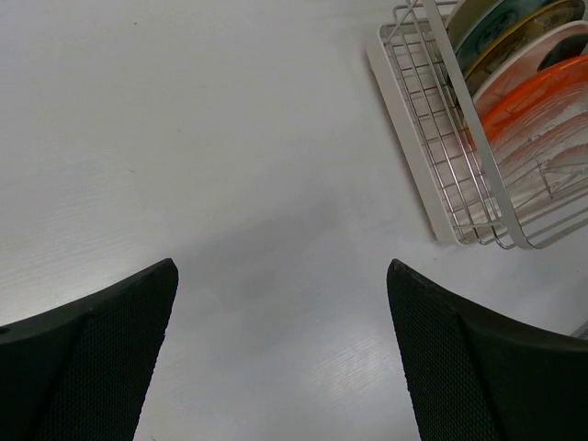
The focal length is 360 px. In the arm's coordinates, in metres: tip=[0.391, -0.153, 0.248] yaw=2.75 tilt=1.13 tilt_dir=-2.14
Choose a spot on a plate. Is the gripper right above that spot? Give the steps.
Plate: at (480, 68)
Going straight down, the gripper lands at: (207, 286)
Gap right in the picture ≈ 0.259 m
Gap up in the picture ≈ 0.234 m
Picture right, in the arm's axes = (cos(yaw), sin(yaw)) = (cos(2.75), sin(2.75)) = (-0.924, 0.382)
Picture up, in the arm's axes = (-sin(yaw), cos(yaw)) = (-0.382, -0.924)
Move = gap right × picture right + gap up × picture up = 0.259 × (-0.924, 0.382) + 0.234 × (-0.382, -0.924) = (-0.329, -0.117) m
Goal = tip + move = (0.391, -0.153) + (-0.329, -0.117) = (0.062, -0.270) m
Distance to move = √((-0.329)² + (-0.117)²) = 0.349 m
Lined up (within 0.02 m)? 0.349 ≥ 0.02, so no
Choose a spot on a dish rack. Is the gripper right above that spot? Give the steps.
Dish rack: at (480, 202)
Going straight down, the gripper lands at: (207, 286)
Gap right in the picture ≈ 0.317 m
Gap up in the picture ≈ 0.108 m
Picture right, in the arm's axes = (cos(yaw), sin(yaw)) = (cos(2.75), sin(2.75)) = (-0.924, 0.382)
Picture up, in the arm's axes = (-sin(yaw), cos(yaw)) = (-0.382, -0.924)
Move = gap right × picture right + gap up × picture up = 0.317 × (-0.924, 0.382) + 0.108 × (-0.382, -0.924) = (-0.334, 0.021) m
Goal = tip + move = (0.391, -0.153) + (-0.334, 0.021) = (0.057, -0.132) m
Distance to move = √((-0.334)² + 0.021²) = 0.335 m
Lined up (within 0.02 m)? 0.335 ≥ 0.02, so no
